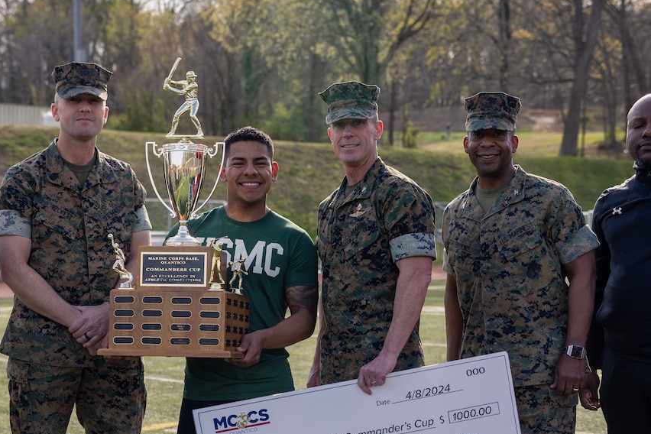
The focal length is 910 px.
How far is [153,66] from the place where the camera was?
55829 millimetres

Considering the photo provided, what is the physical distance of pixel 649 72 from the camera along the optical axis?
210 feet

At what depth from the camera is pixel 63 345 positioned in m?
3.81

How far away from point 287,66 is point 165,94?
8637 mm

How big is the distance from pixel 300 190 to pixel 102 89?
96.4 ft

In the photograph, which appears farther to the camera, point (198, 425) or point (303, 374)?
point (303, 374)

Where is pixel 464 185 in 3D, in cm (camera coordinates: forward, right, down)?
(3772, 559, -125)

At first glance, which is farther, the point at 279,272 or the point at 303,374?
the point at 303,374

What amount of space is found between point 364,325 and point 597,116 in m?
79.7

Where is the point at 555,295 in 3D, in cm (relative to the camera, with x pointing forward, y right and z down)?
(388, 96, 33)

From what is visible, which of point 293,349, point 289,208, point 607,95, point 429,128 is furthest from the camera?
point 429,128

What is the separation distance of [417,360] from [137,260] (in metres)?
1.26

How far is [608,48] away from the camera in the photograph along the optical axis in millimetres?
59459

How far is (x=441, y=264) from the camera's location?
28673 mm

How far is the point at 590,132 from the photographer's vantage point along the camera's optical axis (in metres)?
77.3

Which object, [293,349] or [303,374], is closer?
[303,374]

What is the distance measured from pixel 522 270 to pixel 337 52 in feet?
131

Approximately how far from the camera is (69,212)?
3931 millimetres

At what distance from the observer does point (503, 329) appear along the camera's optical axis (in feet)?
12.7

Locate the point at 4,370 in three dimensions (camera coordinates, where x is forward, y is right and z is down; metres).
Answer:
(10.67, -3.89, 1.86)

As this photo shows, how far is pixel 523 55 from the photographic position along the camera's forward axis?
63060 mm

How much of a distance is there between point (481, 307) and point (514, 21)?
47242mm

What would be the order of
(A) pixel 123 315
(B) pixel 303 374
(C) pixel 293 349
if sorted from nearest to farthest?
1. (A) pixel 123 315
2. (B) pixel 303 374
3. (C) pixel 293 349
